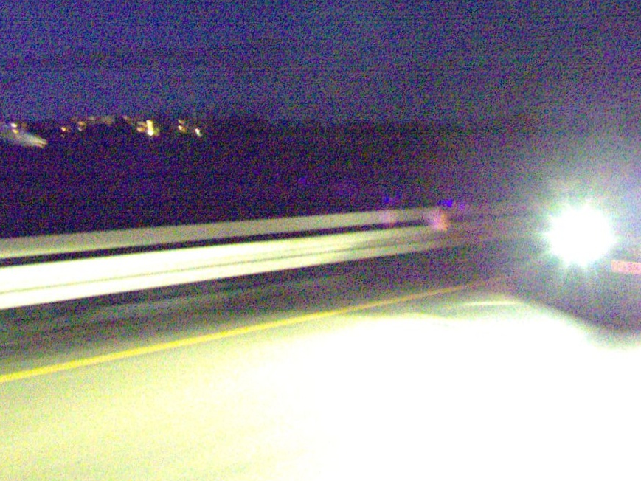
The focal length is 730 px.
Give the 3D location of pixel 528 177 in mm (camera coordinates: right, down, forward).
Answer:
(18045, -5587, 68817)

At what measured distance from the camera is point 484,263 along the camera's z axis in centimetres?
1139

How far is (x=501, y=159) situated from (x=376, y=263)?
67.3 metres

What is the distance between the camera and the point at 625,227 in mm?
8272

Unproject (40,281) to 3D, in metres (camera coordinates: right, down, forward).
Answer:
(-19.14, 2.83, 48.35)

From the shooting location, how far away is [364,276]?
32.1 feet

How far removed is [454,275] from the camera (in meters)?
10.1

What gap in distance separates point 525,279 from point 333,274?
7.90ft

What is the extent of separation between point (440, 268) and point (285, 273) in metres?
2.47

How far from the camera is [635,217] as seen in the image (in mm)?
8302

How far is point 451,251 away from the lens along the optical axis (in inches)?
449

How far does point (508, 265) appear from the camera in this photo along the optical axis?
11107 millimetres

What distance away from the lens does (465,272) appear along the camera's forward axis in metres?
10.3

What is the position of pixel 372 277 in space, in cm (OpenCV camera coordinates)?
(63, 43, 982)

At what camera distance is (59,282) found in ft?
154

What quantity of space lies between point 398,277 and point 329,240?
171cm
